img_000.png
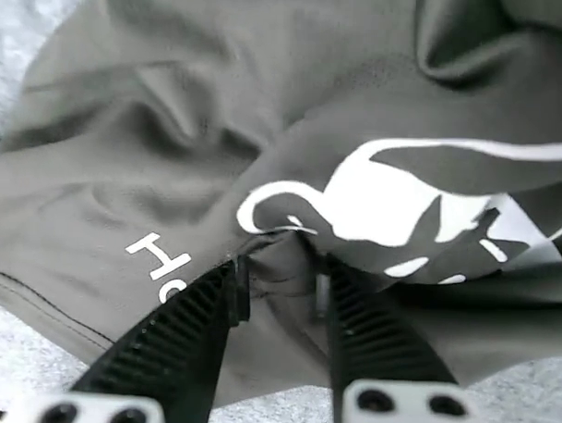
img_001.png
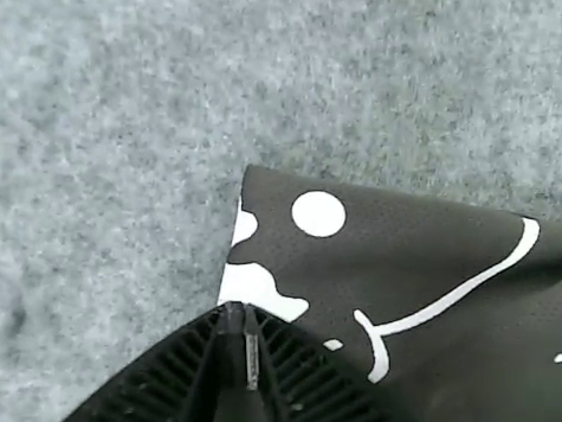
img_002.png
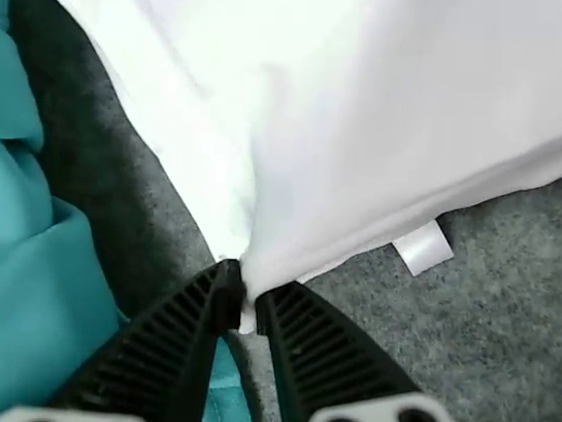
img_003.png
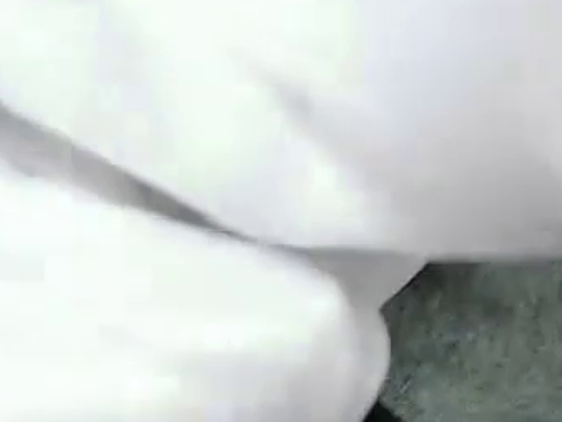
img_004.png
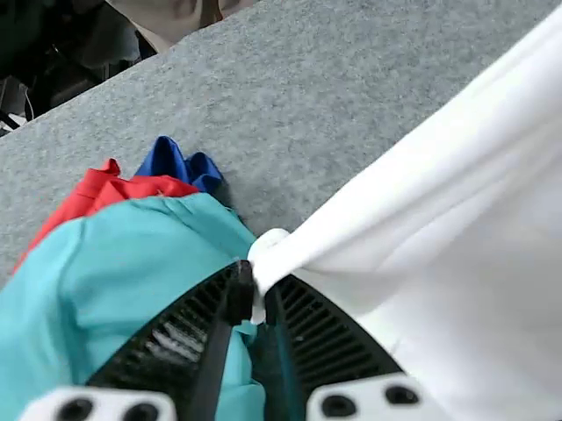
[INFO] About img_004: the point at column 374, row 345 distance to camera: 9.1 centimeters
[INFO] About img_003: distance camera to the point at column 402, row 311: 19.5 centimeters
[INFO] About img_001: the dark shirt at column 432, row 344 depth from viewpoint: 13.8 centimeters
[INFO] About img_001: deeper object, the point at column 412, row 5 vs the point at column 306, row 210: The point at column 412, row 5
